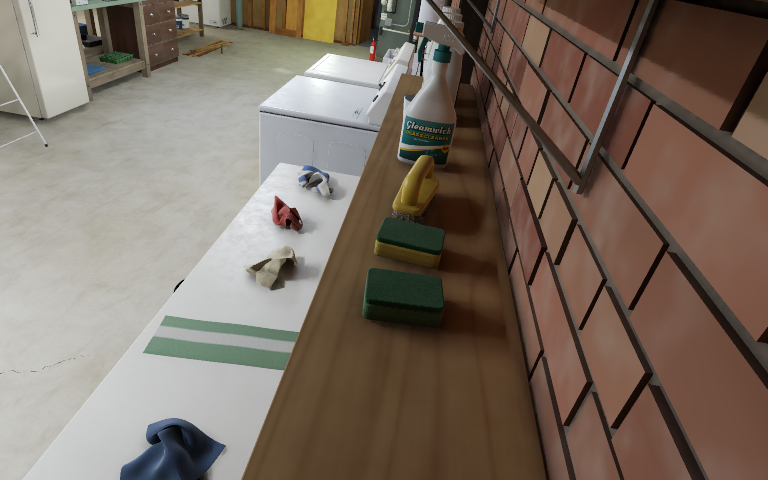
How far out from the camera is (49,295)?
2.333 m

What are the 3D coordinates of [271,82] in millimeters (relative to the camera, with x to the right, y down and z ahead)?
(-1455, -2037, 6041)

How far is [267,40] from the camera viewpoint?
820.1 cm

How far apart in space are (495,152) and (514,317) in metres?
0.504

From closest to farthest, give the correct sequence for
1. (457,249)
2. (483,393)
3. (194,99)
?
(483,393), (457,249), (194,99)

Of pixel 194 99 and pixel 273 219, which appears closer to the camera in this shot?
pixel 273 219

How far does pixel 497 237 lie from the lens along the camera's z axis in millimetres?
768

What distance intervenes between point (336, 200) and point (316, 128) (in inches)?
31.32

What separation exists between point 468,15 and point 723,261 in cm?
166.7

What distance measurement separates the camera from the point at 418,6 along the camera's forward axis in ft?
18.482

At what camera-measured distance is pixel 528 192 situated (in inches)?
26.93

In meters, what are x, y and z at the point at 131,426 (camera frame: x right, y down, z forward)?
(-0.483, 0.357, 0.893)

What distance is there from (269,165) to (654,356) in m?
2.452

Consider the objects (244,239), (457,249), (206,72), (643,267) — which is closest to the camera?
(643,267)

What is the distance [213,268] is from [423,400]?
1.009m

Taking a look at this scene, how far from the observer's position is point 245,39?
315.77 inches

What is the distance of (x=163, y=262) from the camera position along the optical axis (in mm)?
2673

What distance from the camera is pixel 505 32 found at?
115.5 cm

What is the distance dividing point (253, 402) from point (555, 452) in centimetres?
71.8

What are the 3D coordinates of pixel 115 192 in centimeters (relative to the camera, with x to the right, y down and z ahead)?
(-186.3, -33.0, 324.1)

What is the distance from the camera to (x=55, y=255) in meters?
2.595

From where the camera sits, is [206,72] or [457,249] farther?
[206,72]

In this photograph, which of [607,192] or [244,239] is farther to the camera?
[244,239]
